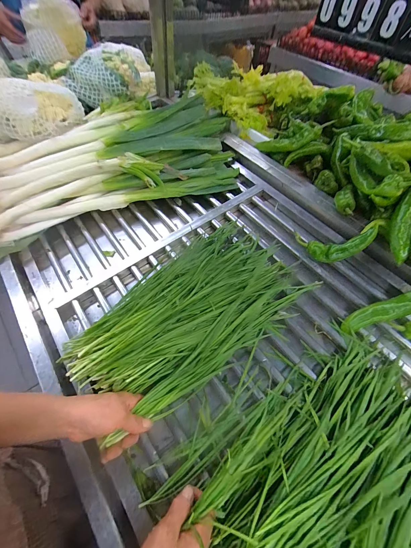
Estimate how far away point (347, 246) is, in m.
0.527
